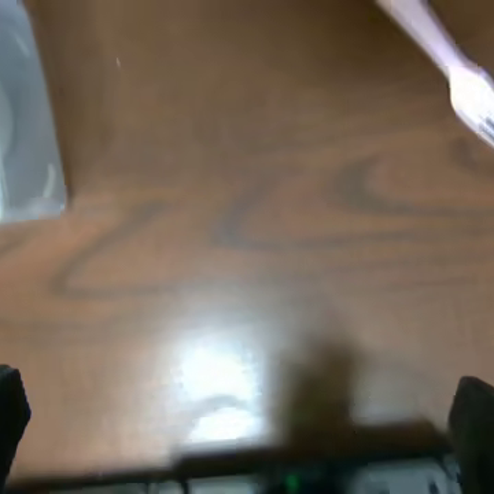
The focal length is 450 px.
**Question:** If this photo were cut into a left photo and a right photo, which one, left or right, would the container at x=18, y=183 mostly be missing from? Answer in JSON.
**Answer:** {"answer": "right"}

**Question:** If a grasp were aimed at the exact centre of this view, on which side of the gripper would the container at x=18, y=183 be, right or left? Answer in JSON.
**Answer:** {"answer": "left"}

